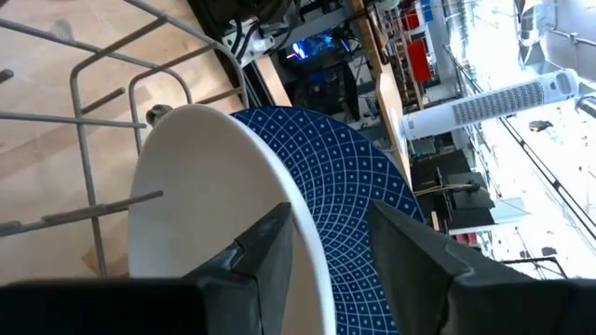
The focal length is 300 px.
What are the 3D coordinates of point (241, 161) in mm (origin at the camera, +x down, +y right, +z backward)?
(-2, -28, -155)

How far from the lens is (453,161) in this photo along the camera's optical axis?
359.8 centimetres

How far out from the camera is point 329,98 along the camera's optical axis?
235.9cm

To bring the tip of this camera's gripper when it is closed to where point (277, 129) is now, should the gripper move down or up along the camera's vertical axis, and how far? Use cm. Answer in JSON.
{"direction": "up", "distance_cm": 4.3}

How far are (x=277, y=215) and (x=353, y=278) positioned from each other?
5.46 inches

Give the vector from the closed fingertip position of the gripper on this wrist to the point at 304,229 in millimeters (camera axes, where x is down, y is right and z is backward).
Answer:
(5, -8, -4)

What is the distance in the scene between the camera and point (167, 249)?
203 millimetres

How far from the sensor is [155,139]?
186 mm

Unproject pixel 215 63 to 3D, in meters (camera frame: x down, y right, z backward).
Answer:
(-0.151, -0.121, -0.449)

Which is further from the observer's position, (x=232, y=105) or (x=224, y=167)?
(x=232, y=105)

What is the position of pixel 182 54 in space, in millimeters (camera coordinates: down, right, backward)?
(-142, -148, -387)

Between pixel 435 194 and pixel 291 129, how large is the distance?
3517 mm

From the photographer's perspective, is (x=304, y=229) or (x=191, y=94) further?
(x=191, y=94)

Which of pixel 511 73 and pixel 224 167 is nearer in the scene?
pixel 224 167

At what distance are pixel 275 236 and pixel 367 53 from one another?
1760 mm

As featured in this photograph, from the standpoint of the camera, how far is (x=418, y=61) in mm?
3327

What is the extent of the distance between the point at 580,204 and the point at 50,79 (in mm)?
4528

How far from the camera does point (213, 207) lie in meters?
0.181

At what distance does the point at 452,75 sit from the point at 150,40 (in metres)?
4.855

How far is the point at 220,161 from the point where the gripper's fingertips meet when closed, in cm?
8.1

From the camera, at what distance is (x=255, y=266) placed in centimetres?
6.3

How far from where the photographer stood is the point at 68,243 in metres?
0.223

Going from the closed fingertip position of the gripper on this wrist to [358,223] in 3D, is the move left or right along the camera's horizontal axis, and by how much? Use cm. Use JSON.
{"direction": "right", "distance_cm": 3.1}

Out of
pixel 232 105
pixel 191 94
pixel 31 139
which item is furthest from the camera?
pixel 232 105

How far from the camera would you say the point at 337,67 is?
2.394 m

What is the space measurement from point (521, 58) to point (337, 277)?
16.682 ft

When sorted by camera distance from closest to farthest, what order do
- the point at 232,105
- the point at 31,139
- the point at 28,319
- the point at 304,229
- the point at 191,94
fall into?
1. the point at 28,319
2. the point at 304,229
3. the point at 31,139
4. the point at 191,94
5. the point at 232,105
